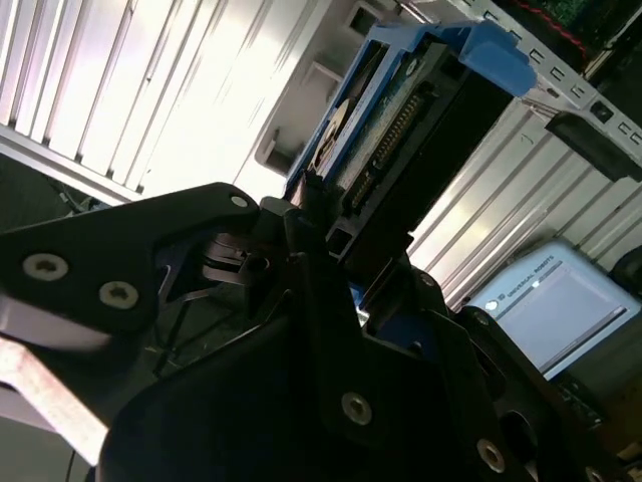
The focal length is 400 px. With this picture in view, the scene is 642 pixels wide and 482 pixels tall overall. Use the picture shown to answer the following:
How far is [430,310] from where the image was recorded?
108mm

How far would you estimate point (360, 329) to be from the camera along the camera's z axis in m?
0.082

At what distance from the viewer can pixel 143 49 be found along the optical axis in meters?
0.435

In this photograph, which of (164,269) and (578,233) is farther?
(578,233)

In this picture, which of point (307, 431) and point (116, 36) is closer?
point (307, 431)

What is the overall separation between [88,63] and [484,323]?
498 millimetres

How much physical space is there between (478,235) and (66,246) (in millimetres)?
553

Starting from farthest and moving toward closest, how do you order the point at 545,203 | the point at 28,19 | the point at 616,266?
the point at 616,266 → the point at 545,203 → the point at 28,19

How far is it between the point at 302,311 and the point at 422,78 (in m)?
0.076

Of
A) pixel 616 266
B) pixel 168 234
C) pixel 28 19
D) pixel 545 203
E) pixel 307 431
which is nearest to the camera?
pixel 307 431

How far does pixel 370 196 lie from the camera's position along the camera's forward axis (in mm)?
123

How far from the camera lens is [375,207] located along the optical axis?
12.1cm

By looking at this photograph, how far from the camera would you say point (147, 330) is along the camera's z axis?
0.216 ft

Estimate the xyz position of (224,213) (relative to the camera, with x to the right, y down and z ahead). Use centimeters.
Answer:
(-2.4, -0.7, 10.1)

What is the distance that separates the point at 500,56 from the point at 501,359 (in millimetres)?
78

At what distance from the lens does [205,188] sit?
107 mm

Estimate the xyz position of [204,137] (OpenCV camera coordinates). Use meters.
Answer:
(-0.140, -0.124, 0.484)

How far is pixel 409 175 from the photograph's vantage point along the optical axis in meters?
0.115

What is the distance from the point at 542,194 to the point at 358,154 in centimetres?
47.5

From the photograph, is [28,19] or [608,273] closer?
[28,19]

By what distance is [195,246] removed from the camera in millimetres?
97

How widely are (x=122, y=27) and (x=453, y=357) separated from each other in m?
0.486

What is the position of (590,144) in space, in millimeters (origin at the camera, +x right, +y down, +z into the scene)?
(234, -82, 340)
